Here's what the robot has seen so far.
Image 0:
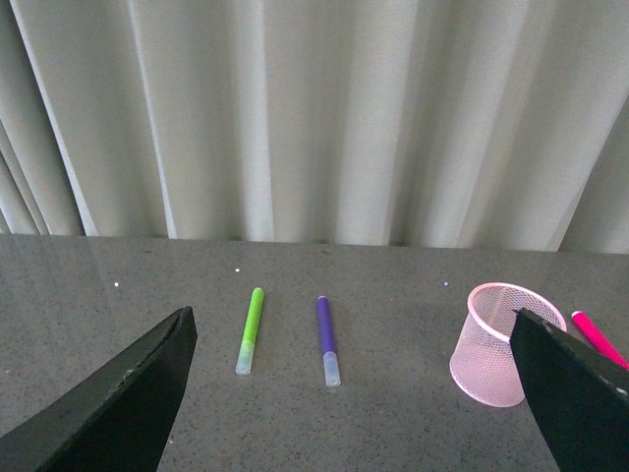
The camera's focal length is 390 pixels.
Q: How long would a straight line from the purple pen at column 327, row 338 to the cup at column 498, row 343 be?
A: 7.4 inches
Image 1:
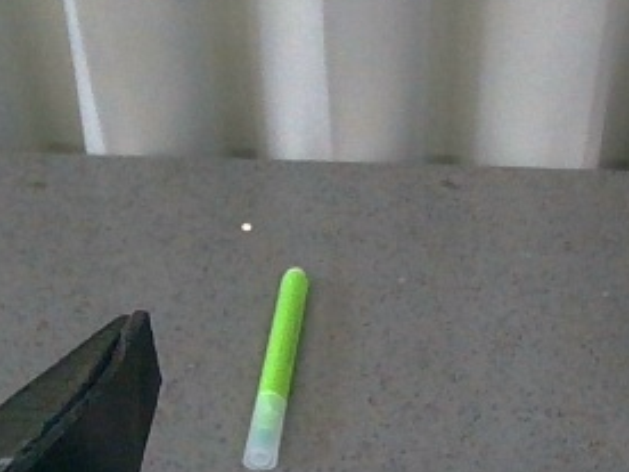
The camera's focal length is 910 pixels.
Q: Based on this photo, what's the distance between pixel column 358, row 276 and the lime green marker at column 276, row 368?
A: 3.8 inches
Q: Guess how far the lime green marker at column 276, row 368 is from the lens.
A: 18.7 inches
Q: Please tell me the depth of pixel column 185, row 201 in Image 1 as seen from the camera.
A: 24.4 inches
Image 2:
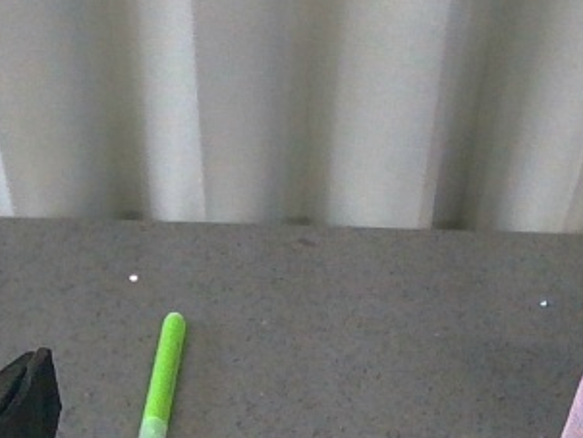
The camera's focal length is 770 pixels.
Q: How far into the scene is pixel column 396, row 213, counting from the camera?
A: 25.9 inches
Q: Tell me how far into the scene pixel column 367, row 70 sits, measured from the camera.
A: 23.2 inches
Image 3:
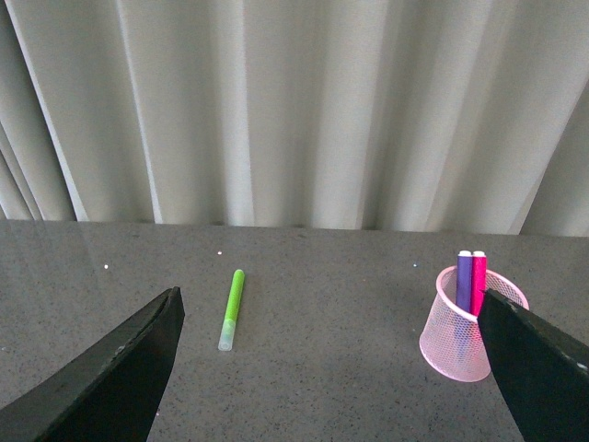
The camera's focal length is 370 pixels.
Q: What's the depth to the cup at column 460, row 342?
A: 14.6 inches
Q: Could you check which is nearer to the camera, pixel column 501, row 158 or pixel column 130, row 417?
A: Pixel column 130, row 417
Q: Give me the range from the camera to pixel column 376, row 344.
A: 17.2 inches
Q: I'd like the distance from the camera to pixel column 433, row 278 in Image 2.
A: 23.6 inches
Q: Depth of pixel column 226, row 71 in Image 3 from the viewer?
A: 20.4 inches
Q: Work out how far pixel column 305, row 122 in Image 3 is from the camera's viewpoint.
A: 22.7 inches
